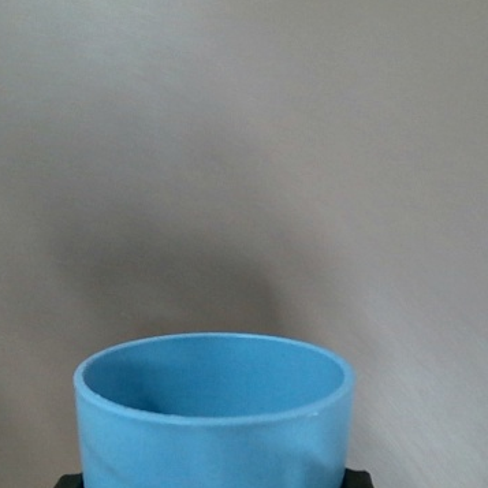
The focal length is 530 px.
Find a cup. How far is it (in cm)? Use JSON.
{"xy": [212, 434], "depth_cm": 12.1}
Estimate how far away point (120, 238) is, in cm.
25.3
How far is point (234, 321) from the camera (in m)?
0.247
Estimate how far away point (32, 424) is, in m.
0.256
